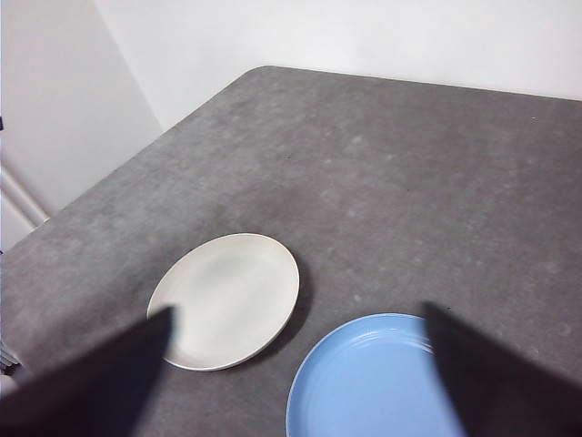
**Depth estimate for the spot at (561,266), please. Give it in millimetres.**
458 mm.

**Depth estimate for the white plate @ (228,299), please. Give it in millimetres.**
520 mm.

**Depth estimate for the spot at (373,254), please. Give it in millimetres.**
531 mm.

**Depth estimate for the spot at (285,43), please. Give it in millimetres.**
935 mm.

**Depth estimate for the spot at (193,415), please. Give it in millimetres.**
439 mm.

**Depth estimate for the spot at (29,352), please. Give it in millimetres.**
554 mm.

